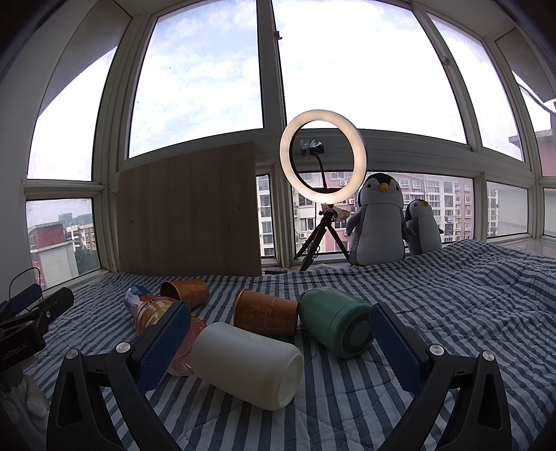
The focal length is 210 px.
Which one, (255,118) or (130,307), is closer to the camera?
(130,307)

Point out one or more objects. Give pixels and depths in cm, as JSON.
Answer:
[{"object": "brown patterned cup", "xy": [266, 312], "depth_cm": 28.0}, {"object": "green cup", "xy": [339, 321], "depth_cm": 21.8}, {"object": "tripod", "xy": [326, 220], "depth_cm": 58.7}, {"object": "white cup", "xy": [247, 364], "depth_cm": 15.7}]

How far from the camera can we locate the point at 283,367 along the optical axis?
0.502ft

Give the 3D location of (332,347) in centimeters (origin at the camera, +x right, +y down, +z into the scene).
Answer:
(6.1, 12.4, 21.9)

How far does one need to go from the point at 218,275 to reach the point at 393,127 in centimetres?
80.1

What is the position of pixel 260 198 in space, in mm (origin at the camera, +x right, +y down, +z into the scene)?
(-62, -138, 696)

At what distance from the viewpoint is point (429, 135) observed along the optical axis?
0.63 m

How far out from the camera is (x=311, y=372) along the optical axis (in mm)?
212

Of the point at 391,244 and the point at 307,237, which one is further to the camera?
the point at 307,237

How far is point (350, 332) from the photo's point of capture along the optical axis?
8.57 inches

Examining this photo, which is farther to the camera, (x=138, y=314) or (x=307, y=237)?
(x=307, y=237)

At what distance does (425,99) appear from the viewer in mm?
601

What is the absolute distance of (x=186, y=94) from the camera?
2.046ft

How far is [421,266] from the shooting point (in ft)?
1.58

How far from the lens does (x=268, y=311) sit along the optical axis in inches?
11.05

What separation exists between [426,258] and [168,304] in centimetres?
62.7

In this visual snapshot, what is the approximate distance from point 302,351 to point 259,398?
12.4 cm

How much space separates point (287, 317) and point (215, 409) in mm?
155
